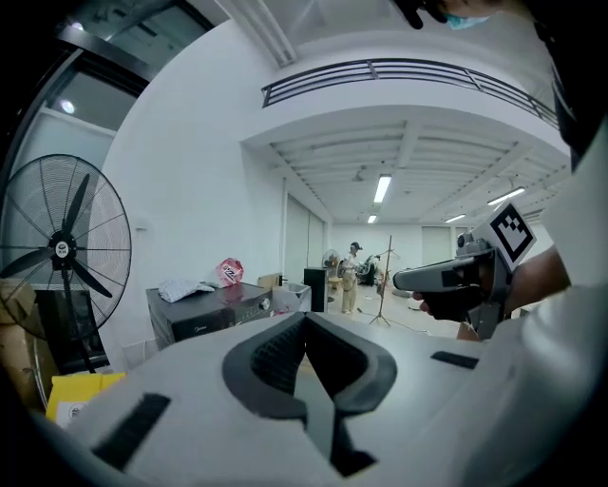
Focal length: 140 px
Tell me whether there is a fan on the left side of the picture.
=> Yes, there is.
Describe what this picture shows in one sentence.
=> A fisheye view past a dark gripper's jaws shows a white indoor space with a large black fan, a dark box-shaped appliance with packages on top, a hand holding a device with a black-and-white marker, and a person standing in the background.
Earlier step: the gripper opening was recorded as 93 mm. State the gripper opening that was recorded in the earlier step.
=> 93 mm
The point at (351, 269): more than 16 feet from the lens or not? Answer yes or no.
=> no
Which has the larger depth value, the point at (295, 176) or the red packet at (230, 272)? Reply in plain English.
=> Farther: the point at (295, 176)
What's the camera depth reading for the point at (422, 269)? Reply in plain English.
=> About 0.5 feet.
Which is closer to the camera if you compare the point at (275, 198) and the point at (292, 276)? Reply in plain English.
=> Going with the point at (275, 198).
